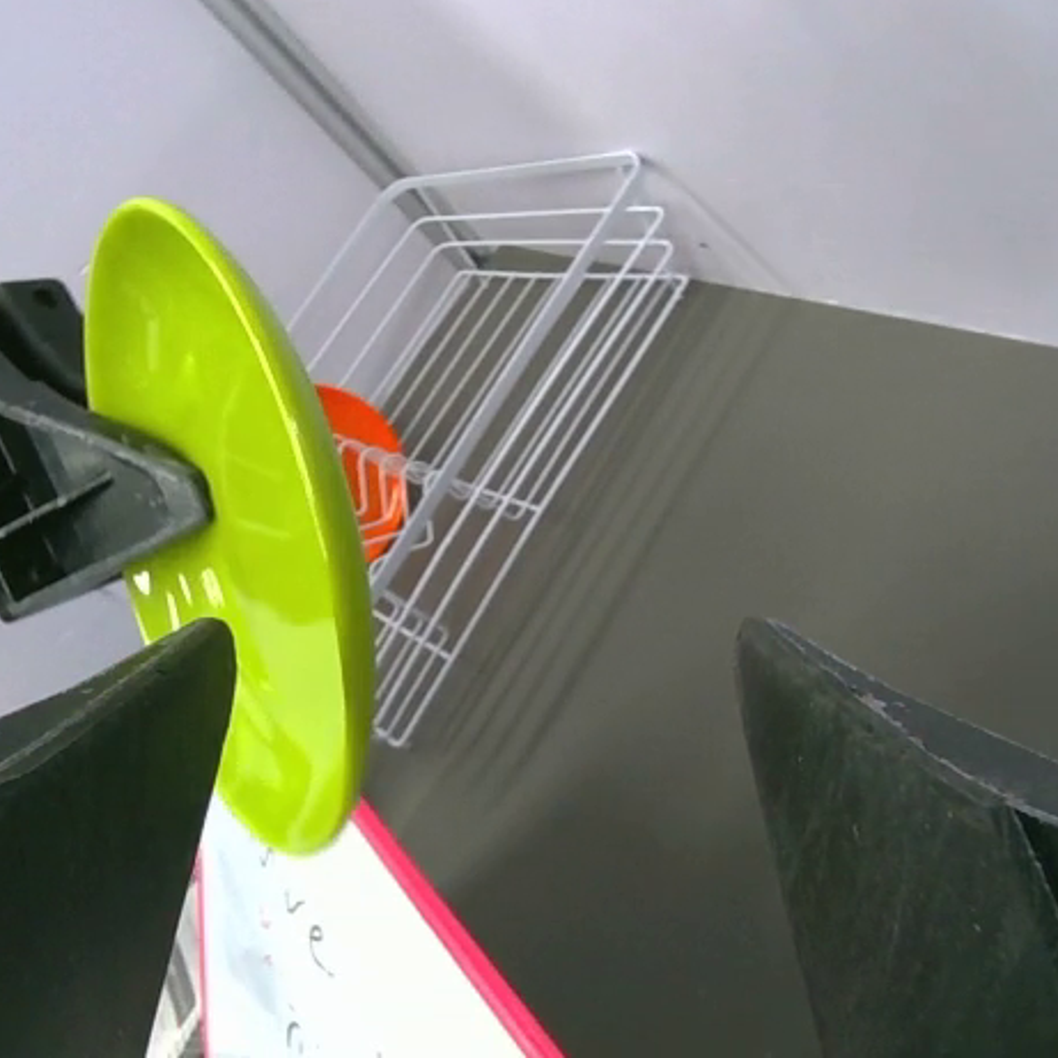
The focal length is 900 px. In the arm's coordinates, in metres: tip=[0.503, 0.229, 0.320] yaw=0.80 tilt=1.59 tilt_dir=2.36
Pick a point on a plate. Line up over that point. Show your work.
Plate: at (221, 508)
Spot straight below the gripper: (952, 1001)
Error right in the image ≈ -0.085 m
Error up in the image ≈ 0.072 m
Image right, in the arm's axes = (cos(yaw), sin(yaw)) = (cos(0.80), sin(0.80)) = (0.697, 0.717)
Image up, in the arm's axes = (-sin(yaw), cos(yaw)) = (-0.717, 0.697)
Move = error right × image right + error up × image up = -0.085 × (0.697, 0.717) + 0.072 × (-0.717, 0.697) = (-0.111, -0.011) m
New position = tip + move = (0.503, 0.229) + (-0.111, -0.011) = (0.392, 0.218) m
Length of the move = √((-0.111)² + (-0.011)²) = 0.112 m
Lined up before moving (within 0.02 m)? 0.112 ≥ 0.02, so no
